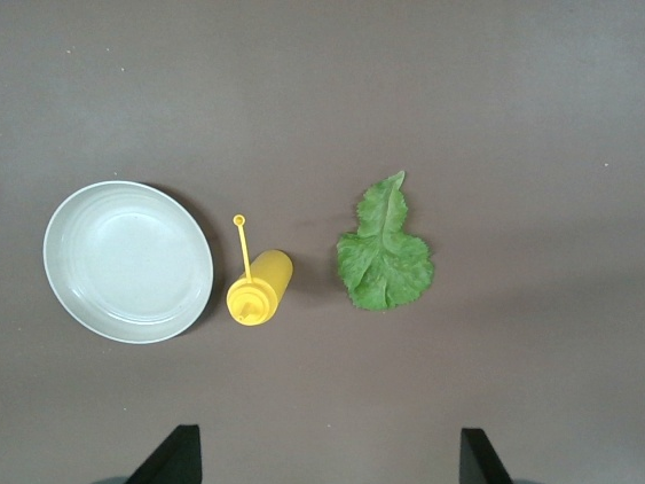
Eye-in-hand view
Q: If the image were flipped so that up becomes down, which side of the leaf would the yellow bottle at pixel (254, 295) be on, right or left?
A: left
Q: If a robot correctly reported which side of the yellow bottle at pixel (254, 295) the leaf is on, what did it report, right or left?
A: right
